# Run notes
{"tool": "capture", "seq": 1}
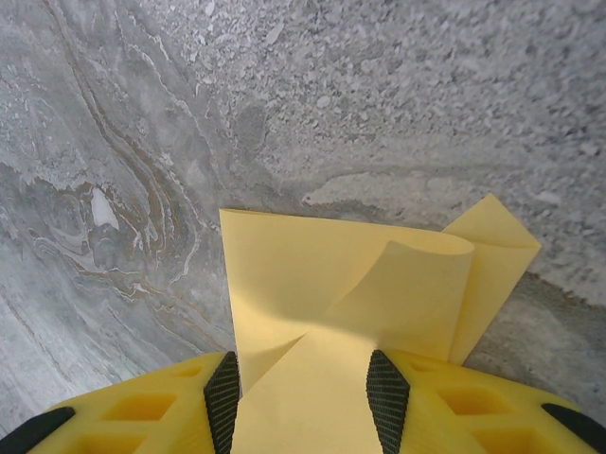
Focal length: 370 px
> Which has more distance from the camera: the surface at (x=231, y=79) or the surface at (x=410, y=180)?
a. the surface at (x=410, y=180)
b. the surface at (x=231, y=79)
b
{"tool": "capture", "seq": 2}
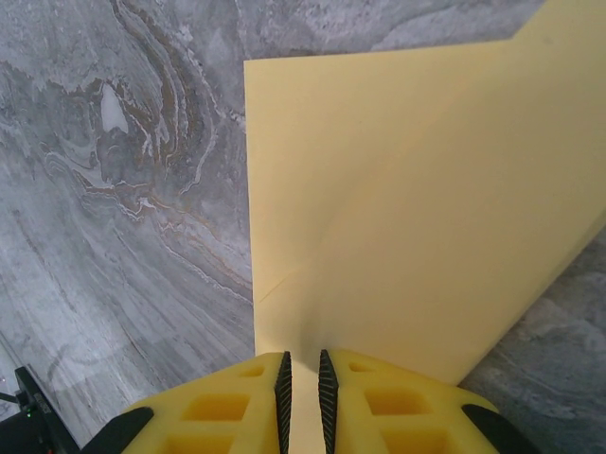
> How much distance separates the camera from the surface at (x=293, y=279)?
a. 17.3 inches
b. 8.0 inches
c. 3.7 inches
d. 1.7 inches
c
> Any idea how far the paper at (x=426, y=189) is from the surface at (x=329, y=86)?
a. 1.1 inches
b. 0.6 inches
a
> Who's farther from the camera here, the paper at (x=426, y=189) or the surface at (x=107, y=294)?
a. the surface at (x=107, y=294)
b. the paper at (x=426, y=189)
a
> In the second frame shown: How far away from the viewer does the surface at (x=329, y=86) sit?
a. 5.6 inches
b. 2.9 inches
b
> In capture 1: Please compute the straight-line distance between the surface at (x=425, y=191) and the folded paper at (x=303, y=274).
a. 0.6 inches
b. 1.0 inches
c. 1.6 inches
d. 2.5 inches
c
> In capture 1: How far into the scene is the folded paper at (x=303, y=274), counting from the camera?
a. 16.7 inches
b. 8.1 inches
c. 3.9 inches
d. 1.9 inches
c
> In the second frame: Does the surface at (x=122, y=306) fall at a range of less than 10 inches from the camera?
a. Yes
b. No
a
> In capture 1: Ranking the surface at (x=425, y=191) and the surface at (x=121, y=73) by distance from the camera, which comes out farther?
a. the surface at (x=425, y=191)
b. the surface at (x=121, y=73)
b
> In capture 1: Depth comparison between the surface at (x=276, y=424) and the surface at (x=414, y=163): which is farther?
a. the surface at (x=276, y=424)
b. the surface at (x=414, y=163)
a
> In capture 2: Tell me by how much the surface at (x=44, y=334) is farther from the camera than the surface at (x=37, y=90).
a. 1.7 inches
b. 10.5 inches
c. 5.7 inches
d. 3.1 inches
c
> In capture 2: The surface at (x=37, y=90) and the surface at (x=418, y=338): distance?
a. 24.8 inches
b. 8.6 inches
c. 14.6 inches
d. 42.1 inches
b
